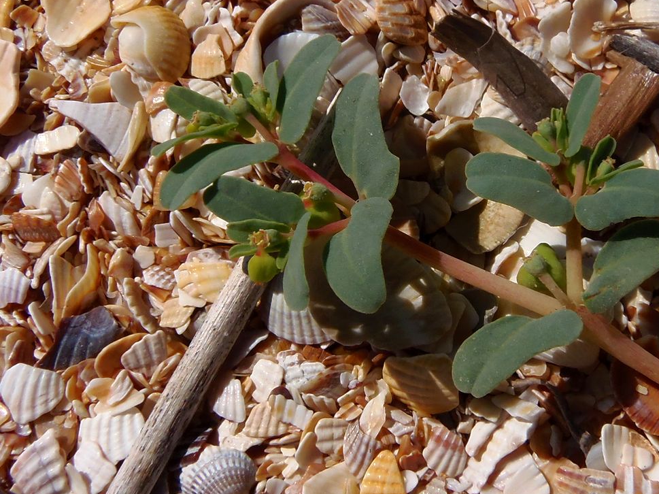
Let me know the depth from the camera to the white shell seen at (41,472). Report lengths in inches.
4.3 in
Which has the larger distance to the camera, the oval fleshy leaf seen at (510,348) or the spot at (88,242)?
the spot at (88,242)
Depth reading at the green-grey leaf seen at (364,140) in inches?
3.8 in
